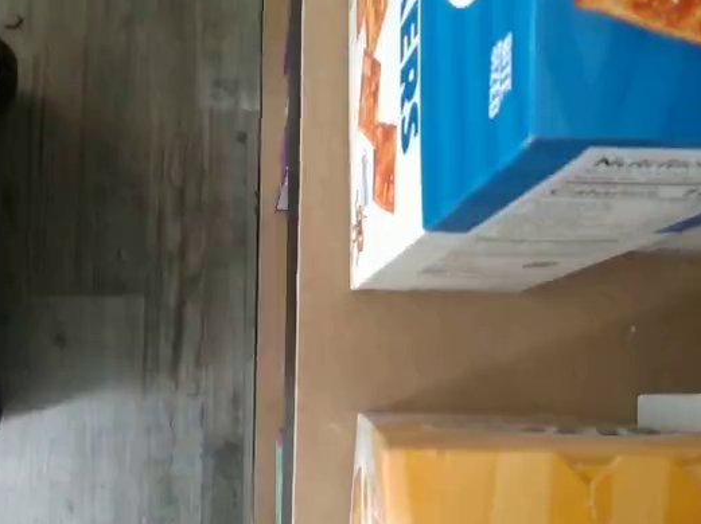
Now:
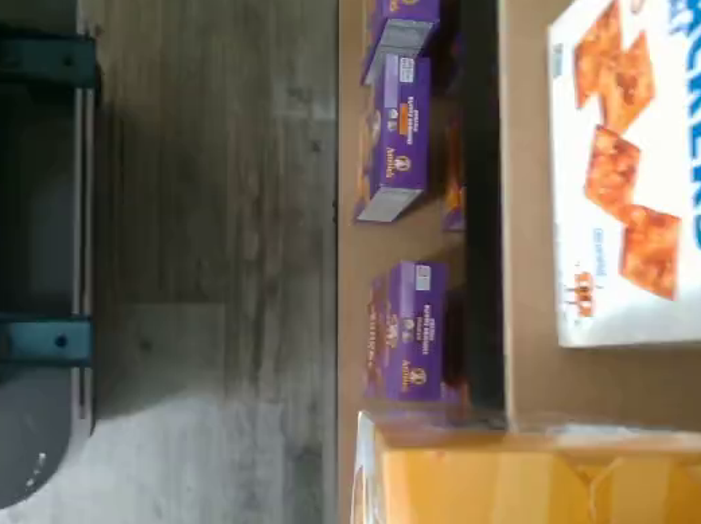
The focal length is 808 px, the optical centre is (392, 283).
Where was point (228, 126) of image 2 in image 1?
[151, 117]
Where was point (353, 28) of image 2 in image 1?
[276, 18]
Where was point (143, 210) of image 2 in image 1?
[61, 200]
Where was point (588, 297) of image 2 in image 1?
[361, 230]
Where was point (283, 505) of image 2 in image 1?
[201, 502]
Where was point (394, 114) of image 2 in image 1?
hidden
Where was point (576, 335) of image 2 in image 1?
[356, 274]
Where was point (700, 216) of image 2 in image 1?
[403, 119]
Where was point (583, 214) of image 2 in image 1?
[358, 146]
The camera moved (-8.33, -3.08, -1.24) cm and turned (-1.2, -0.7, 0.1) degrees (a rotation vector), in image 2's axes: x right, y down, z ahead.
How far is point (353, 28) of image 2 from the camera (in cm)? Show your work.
Match in image 1: (276, 18)
Lens distortion: small
Without the rotation = (276, 18) rotated by (1.2, 0.7, -0.1) degrees = (285, 0)
Shift in x = 285 − 353 = -68 px
Pixels from centre = 285 − 392 = -107 px
Depth = (focal length × move right − pixels from centre × move ahead) / shift = (808 × (-8.33) − (-107) × (-1.24)) / (-68) = (-6730.64 − 132.68) / (-68) = -6863.32 / (-68) = 100.9 cm
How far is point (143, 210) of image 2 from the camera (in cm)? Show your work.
Match in image 1: (61, 200)
Lens distortion: small
Without the rotation = (61, 200) rotated by (1.2, 0.7, -0.1) degrees = (72, 184)
Shift in x = 72 − 143 = -71 px
Pixels from centre = 72 − 392 = -320 px
Depth = (focal length × move right − pixels from centre × move ahead) / shift = (808 × (-8.33) − (-320) × (-1.24)) / (-71) = (-6730.64 − 396.8) / (-71) = -7127.44 / (-71) = 100.4 cm
